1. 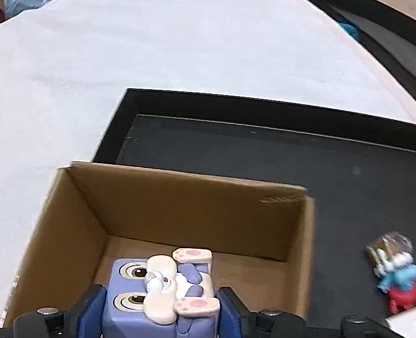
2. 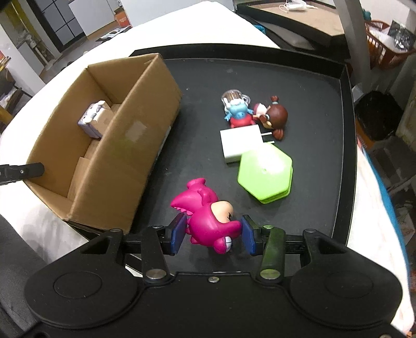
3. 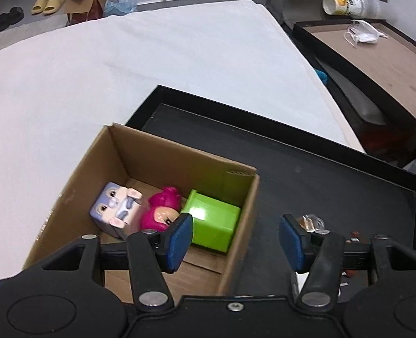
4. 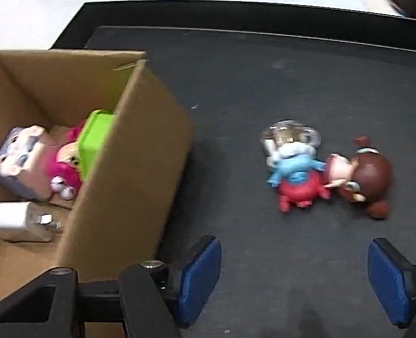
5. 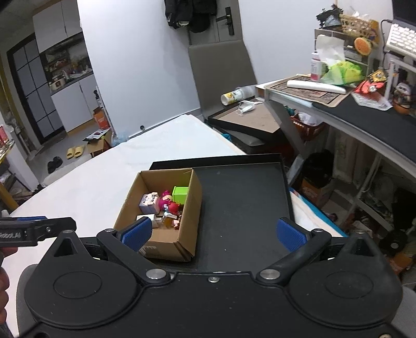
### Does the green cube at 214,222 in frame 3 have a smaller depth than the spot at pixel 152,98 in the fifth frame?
yep

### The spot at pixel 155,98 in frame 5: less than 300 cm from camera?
yep

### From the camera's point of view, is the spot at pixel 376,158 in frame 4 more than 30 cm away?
nope

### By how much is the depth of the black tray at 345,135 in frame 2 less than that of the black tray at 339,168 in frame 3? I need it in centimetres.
13.7 cm

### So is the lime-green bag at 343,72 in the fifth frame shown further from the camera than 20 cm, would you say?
yep

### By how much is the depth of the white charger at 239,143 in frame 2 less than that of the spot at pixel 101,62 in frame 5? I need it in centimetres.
103.6 cm

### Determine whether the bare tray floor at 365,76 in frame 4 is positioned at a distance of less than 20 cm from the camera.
nope

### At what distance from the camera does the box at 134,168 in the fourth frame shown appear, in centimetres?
about 24.0 cm

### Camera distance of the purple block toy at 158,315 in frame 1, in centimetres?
about 11.5 cm

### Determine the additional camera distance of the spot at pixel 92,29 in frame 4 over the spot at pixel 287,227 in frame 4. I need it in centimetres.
about 15.8 cm

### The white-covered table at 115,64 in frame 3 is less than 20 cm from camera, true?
nope

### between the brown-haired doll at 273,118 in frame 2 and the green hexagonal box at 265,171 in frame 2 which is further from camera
the brown-haired doll

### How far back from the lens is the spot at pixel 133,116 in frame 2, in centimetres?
about 17.2 cm

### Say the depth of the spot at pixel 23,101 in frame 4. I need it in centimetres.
about 33.6 cm

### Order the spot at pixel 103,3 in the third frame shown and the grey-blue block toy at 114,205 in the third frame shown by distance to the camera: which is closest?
the grey-blue block toy at 114,205 in the third frame shown

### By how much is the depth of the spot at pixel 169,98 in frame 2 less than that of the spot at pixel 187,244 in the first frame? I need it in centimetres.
7.1 cm

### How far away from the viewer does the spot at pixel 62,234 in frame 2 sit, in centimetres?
about 23.5 cm

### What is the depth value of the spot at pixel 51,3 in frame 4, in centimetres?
about 51.0 cm

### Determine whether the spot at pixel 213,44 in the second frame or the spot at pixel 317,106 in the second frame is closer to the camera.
the spot at pixel 317,106 in the second frame

